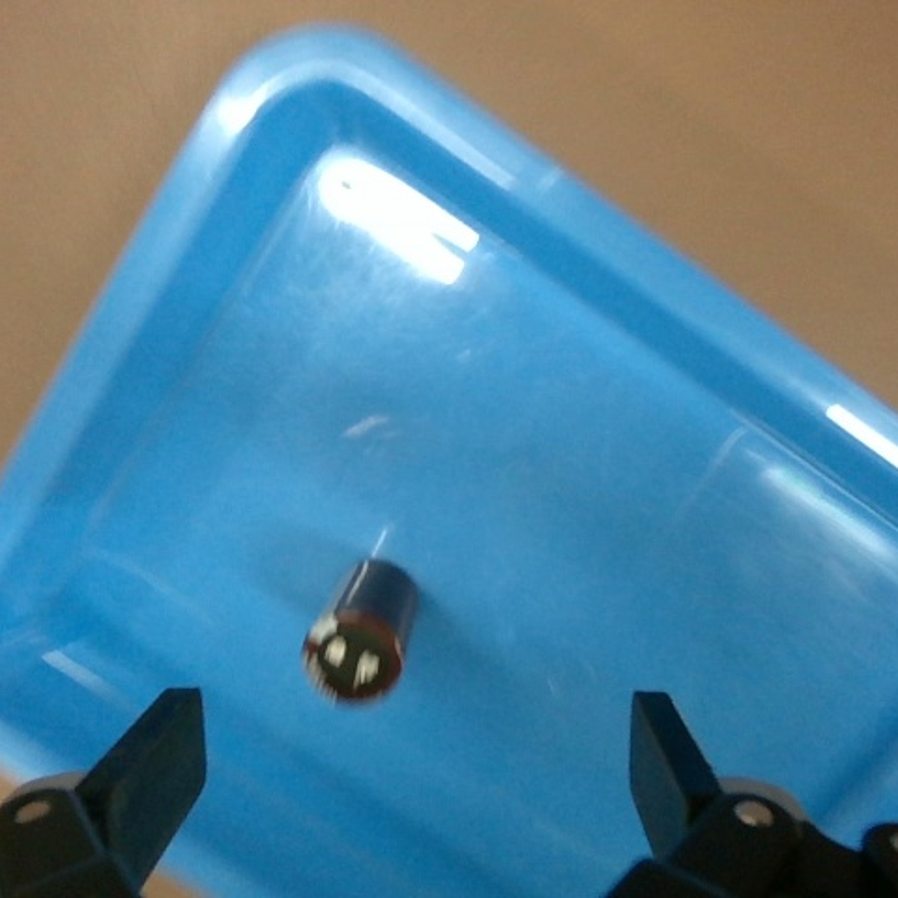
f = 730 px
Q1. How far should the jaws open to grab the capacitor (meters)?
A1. 0.026 m

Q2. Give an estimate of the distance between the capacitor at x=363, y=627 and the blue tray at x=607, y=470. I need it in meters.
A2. 0.096 m

